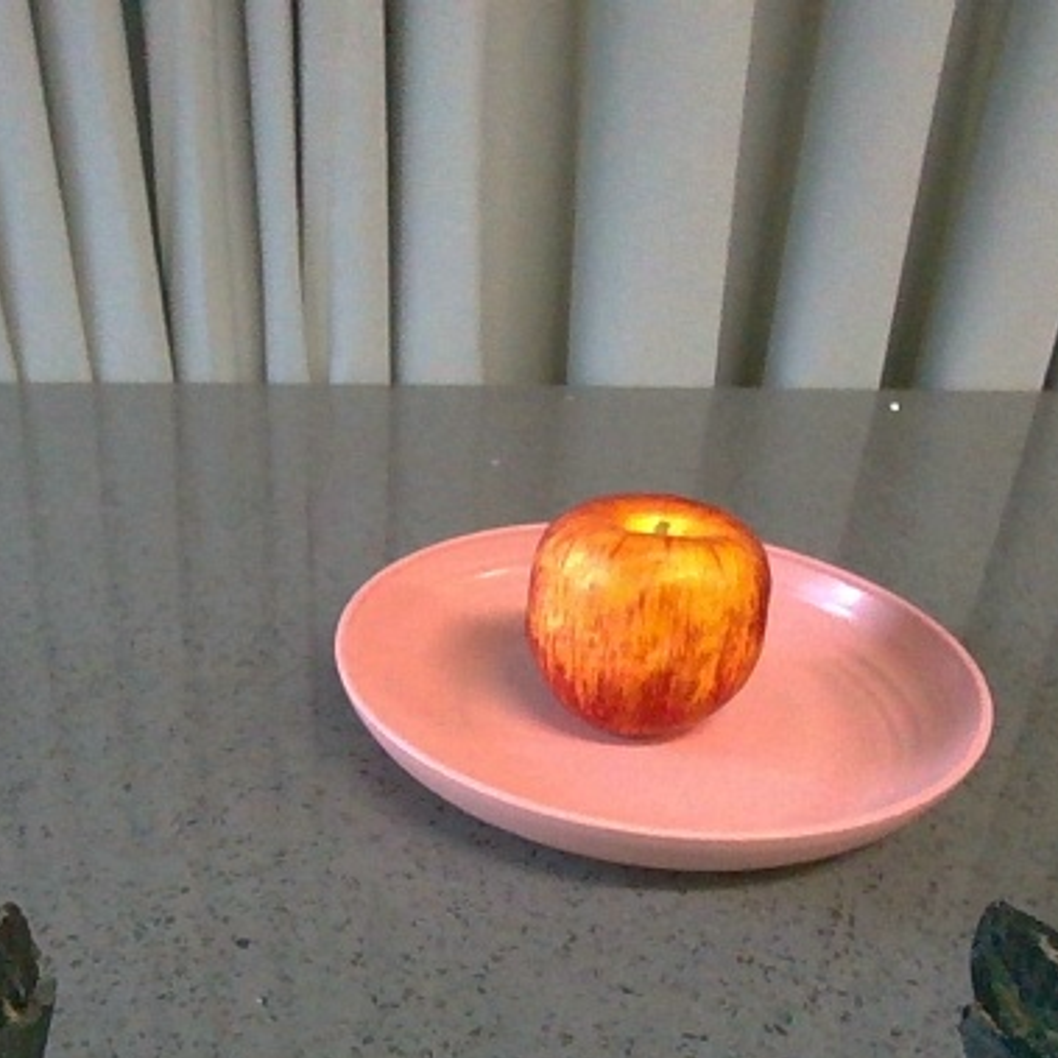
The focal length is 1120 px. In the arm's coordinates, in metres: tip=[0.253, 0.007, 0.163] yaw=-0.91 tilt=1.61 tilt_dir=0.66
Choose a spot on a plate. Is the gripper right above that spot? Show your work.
Plate: pixel (861, 718)
Going straight down, the gripper lands: below the picture
Offset right in the picture ≈ 0.142 m
Offset up in the picture ≈ 0.222 m
Picture right, in the arm's axes = (cos(yaw), sin(yaw)) = (cos(-0.91), sin(-0.91)) = (0.614, -0.790)
Picture up, in the arm's axes = (-sin(yaw), cos(yaw)) = (0.790, 0.614)
Move = offset right × picture right + offset up × picture up = 0.142 × (0.614, -0.790) + 0.222 × (0.790, 0.614) = (0.263, 0.024) m
Goal = tip + move = (0.253, 0.007) + (0.263, 0.024) = (0.516, 0.031) m
Distance to move = √(0.263² + 0.024²) = 0.264 m
Lined up (within 0.02 m)? 0.264 ≥ 0.02, so no
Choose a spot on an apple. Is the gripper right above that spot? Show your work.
Apple: pixel (649, 584)
Going straight down, the gripper lands: below the picture
Offset right in the picture ≈ 0.065 m
Offset up in the picture ≈ 0.201 m
Picture right, in the arm's axes = (cos(yaw), sin(yaw)) = (cos(-0.91), sin(-0.91)) = (0.614, -0.790)
Picture up, in the arm's axes = (-sin(yaw), cos(yaw)) = (0.790, 0.614)
Move = offset right × picture right + offset up × picture up = 0.065 × (0.614, -0.790) + 0.201 × (0.790, 0.614) = (0.199, 0.072) m
Goal = tip + move = (0.253, 0.007) + (0.199, 0.072) = (0.452, 0.079) m
Distance to move = √(0.199² + 0.072²) = 0.212 m
Lined up (within 0.02 m)? 0.212 ≥ 0.02, so no
